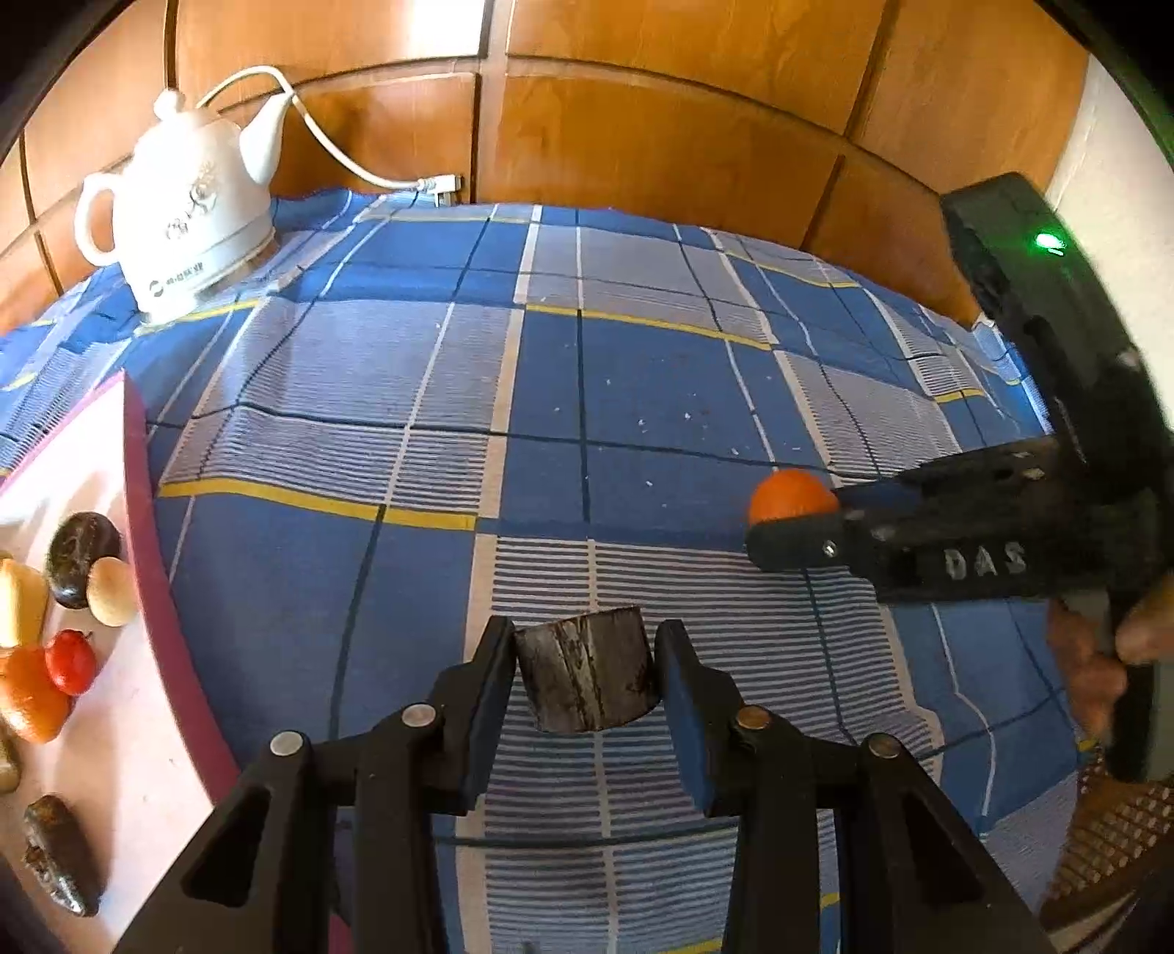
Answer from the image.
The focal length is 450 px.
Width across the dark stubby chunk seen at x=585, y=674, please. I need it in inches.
1.3 inches
